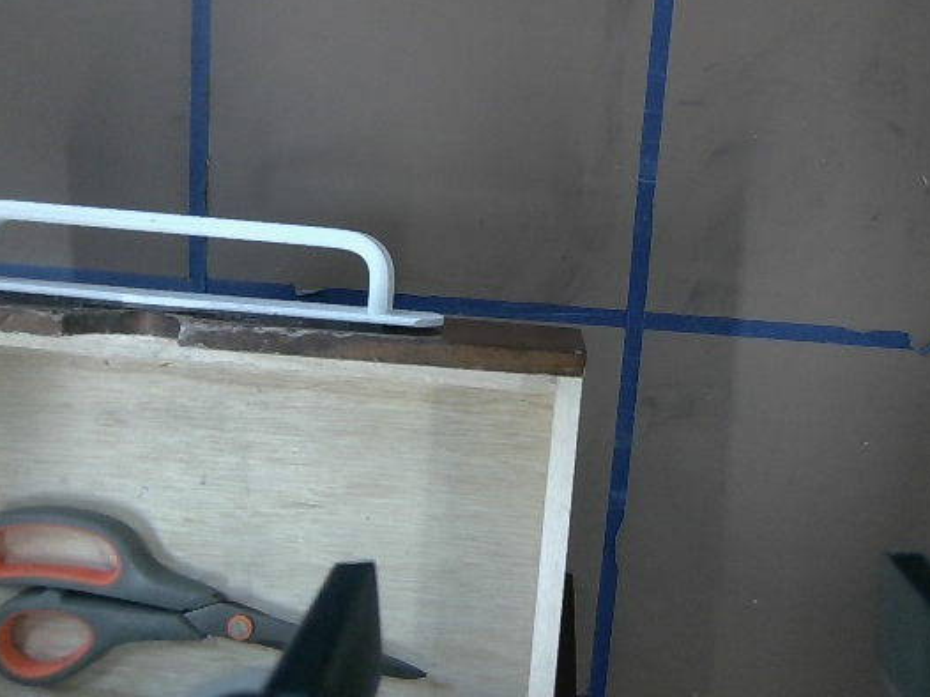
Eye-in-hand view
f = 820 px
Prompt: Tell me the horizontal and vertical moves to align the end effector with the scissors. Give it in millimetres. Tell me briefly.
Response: Approximately 209 mm to the left and 96 mm down.

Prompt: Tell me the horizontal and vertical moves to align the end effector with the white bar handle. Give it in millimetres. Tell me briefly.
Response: Approximately 81 mm to the left and 30 mm up.

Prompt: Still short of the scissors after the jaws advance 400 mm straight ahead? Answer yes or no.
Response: no

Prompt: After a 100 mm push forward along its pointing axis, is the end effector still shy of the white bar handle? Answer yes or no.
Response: yes

